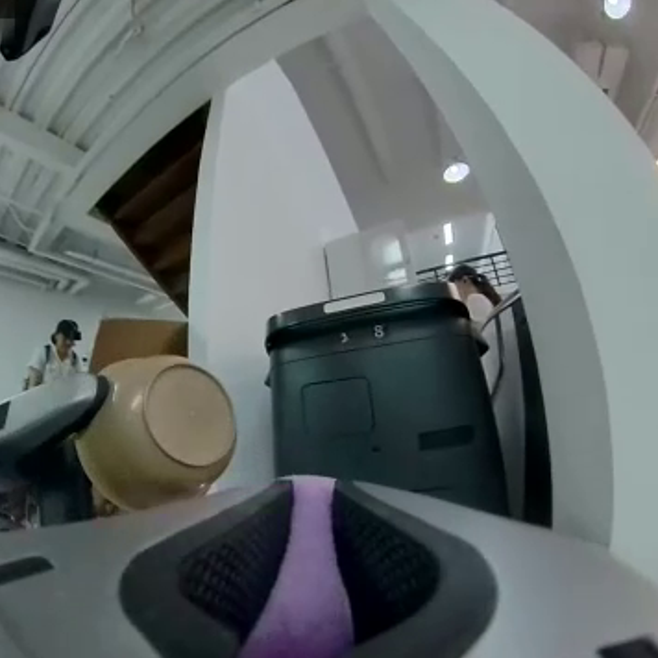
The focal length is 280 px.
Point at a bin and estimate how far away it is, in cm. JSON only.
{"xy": [403, 402], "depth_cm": 55.6}
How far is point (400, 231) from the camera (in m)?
1.596
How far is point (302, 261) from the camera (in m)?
1.453
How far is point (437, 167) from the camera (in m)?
4.284
